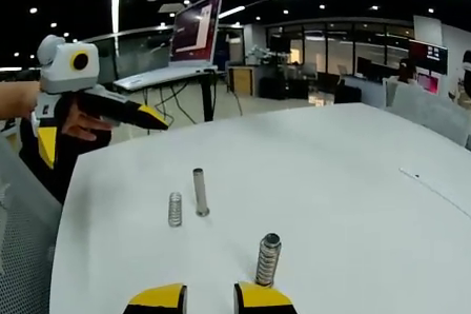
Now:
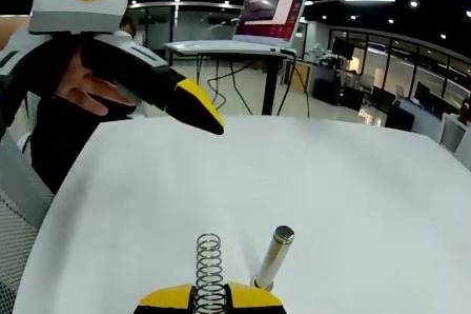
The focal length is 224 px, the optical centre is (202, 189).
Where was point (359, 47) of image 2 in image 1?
[296, 39]
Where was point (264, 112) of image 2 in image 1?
[206, 120]
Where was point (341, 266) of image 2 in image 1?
[256, 197]
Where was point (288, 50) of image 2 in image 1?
[210, 68]
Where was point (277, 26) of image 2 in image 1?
[200, 50]
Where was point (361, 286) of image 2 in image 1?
[272, 205]
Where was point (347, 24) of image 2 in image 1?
[281, 20]
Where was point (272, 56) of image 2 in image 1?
[199, 75]
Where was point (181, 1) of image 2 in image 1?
[119, 32]
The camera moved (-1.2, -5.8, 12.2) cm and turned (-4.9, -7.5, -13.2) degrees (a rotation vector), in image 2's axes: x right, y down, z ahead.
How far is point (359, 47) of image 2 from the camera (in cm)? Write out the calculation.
Same point in image 1: (296, 39)
Lens distortion: too large to triangulate
Depth by eye ≈ 371.8 cm
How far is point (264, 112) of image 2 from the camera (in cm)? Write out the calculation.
Same point in image 1: (206, 120)
Lens distortion: too large to triangulate
Depth by eye ≈ 69.9 cm
